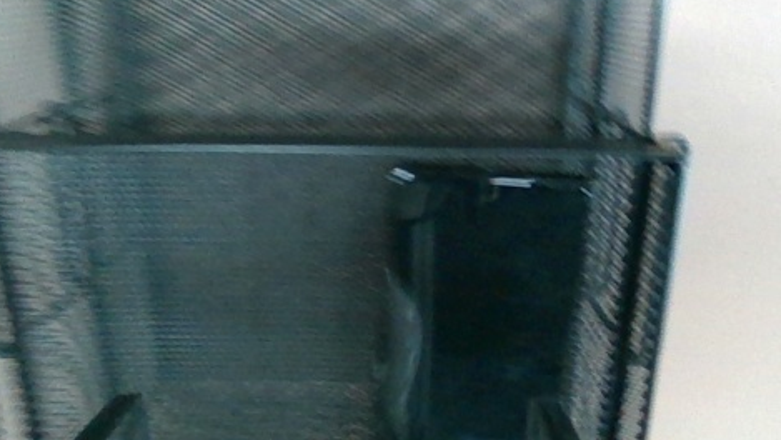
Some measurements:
Query: To center the gripper on the long black phone at x=498, y=292, go left or right? Tell me briefly.
Result: right
Query: Tell me whether the long black phone at x=498, y=292 is above or below the gripper axis in the wrist view, and how far. Tell me briefly.
Result: 10 millimeters up relative to the gripper axis.
Query: The long black phone at x=498, y=292 — how far ahead of the fingertips along the approach axis? Tell me briefly.
Result: Still 72 millimeters.
